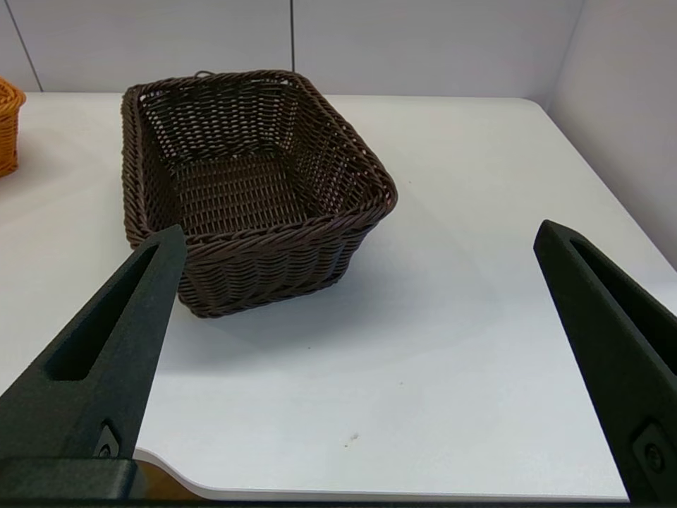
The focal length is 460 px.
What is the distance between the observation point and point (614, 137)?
57.9cm

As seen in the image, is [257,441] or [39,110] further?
[39,110]

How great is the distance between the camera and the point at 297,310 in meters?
0.368

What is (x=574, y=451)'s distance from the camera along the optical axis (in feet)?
0.931

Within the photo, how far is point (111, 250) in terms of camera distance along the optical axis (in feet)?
1.377

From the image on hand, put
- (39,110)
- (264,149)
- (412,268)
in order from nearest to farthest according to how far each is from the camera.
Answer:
(412,268), (264,149), (39,110)

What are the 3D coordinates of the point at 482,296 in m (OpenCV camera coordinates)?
(0.120, 0.036, 0.387)

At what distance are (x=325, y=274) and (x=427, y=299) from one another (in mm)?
88

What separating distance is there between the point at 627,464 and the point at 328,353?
0.851 feet

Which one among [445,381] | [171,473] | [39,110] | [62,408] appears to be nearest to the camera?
[62,408]

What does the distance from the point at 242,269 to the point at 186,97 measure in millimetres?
281

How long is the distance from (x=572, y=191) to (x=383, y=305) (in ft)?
0.962

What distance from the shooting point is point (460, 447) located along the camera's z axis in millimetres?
282

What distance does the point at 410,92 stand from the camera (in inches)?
28.77

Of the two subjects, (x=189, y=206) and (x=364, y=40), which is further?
(x=364, y=40)

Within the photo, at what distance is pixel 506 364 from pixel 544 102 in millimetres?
569

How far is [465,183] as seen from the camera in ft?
1.741

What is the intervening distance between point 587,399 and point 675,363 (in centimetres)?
26.1

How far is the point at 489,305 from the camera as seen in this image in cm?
38.0

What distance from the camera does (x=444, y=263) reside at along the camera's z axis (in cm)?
42.0

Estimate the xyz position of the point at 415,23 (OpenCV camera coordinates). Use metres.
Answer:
(0.110, -0.333, 0.664)

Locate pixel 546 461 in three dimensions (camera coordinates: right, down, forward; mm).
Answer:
(125, 125, 278)

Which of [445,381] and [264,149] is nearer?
[445,381]
